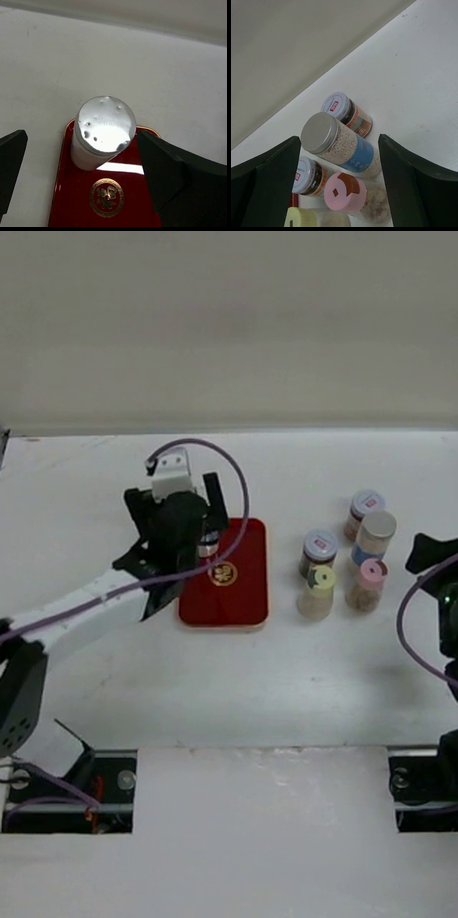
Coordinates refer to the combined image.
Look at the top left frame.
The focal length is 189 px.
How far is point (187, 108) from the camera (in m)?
0.37
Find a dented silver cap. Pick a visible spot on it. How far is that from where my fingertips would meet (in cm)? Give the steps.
Where the fingertips would meet: pixel (80, 134), depth ≈ 14.9 cm
Dented silver cap: pixel (106, 124), depth ≈ 17.5 cm
Forward = object depth - fingertip depth = 17.5 - 14.9 = 2.6 cm
Right of the fingertips ≈ 2.3 cm
Down from the fingertips ≈ -0.6 cm
Distance = √(forward² + right² + down²) = √(2.6² + 2.3² + (-0.6)²) = 3.5 cm
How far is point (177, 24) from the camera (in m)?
0.45
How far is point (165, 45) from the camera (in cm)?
43.2
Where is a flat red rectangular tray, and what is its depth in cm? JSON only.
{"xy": [76, 207], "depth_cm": 27.9}
